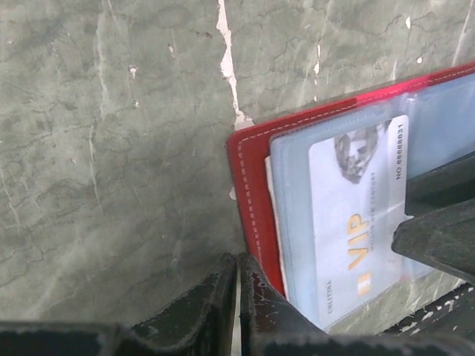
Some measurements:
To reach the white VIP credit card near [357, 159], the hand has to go right.
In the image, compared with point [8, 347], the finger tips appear higher.
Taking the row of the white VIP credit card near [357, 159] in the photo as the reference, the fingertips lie below it.
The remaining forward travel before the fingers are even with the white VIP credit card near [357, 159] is 1.3 in.
